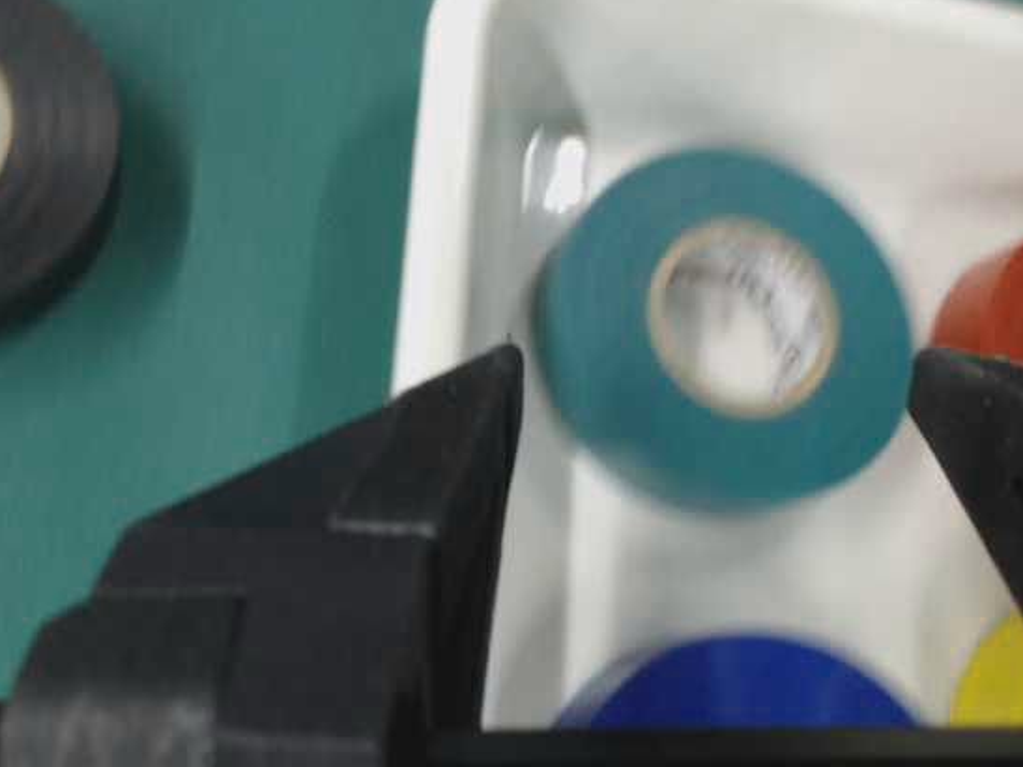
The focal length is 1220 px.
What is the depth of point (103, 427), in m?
0.218
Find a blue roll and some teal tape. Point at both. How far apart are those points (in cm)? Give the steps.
Blue roll: pixel (722, 681), depth ≈ 21.1 cm
Teal tape: pixel (685, 449), depth ≈ 22.4 cm
Difference across the image ≈ 3.9 cm
Depth difference = 22.4 − 21.1 = 1.3 cm
Total distance = √(difference across the image² + depth difference²) = √(3.9² + 1.3²) = 4.1 cm
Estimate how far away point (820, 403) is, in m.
0.234
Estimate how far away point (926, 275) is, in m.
0.270
